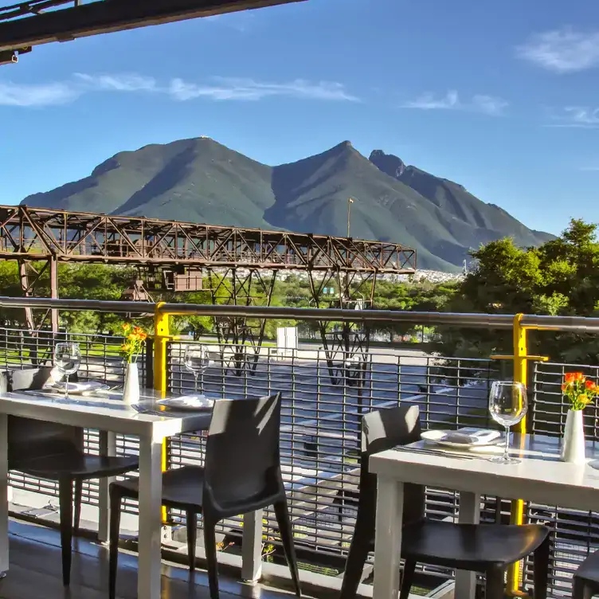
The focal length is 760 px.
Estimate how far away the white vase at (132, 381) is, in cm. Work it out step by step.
Opposite edges: (131, 362), (131, 405)
Physical size ≈ 19.2 cm
Size in pixels = 405 - 362 = 43 px
Depth = focal length × physical size / size in pixels = 760 × 19.2 / 43 = 339.3 cm
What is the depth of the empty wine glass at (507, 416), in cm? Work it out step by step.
Opposite edges: (507, 381), (507, 464)
Physical size ≈ 24.5 cm
Size in pixels = 464 - 381 = 83 px
Depth = focal length × physical size / size in pixels = 760 × 24.5 / 83 = 224.3 cm
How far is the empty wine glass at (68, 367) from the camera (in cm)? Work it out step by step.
Opposite edges: (67, 341), (67, 396)
Physical size ≈ 24.8 cm
Size in pixels = 396 - 341 = 55 px
Depth = focal length × physical size / size in pixels = 760 × 24.8 / 55 = 342.7 cm
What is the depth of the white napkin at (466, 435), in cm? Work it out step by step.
Opposite edges: (441, 437), (500, 437)
Physical size ≈ 18.4 cm
Size in pixels = 500 - 441 = 59 px
Depth = focal length × physical size / size in pixels = 760 × 18.4 / 59 = 237.0 cm
